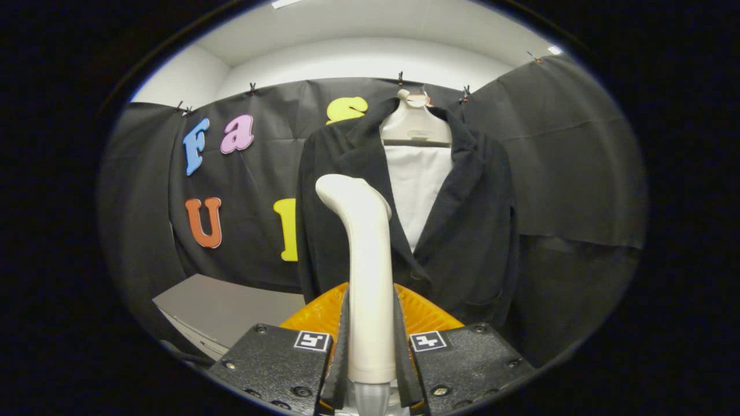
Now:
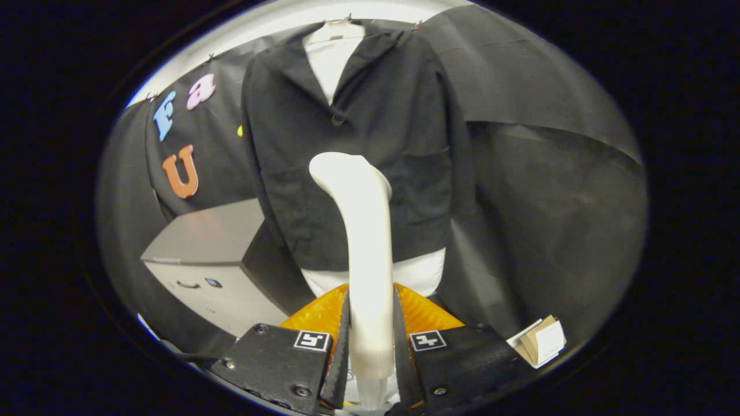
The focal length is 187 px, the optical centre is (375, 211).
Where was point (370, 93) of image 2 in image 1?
[456, 240]
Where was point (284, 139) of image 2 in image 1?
hidden
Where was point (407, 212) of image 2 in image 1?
hidden
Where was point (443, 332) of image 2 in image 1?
on the gripper
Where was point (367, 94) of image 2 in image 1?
[453, 241]
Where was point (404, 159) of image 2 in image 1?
[469, 303]
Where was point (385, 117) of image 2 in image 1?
[464, 267]
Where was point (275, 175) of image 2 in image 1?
hidden
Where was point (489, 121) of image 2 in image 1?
[532, 230]
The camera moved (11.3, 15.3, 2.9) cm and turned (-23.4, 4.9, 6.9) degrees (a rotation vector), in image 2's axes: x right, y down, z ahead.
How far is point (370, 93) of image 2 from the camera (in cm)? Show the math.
Same point in image 1: (456, 240)
Lens distortion: too large to triangulate
Estimated depth: about 25.4 cm
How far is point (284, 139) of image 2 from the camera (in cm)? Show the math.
Same point in image 1: hidden, so can't triangulate
Estimated depth: about 26.6 cm
